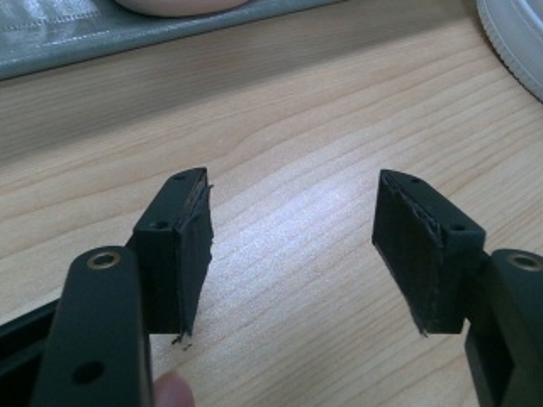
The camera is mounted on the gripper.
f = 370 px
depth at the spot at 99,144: 0.153 m
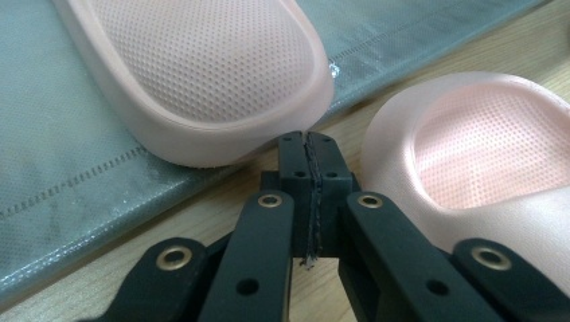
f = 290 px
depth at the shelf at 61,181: 0.110 m
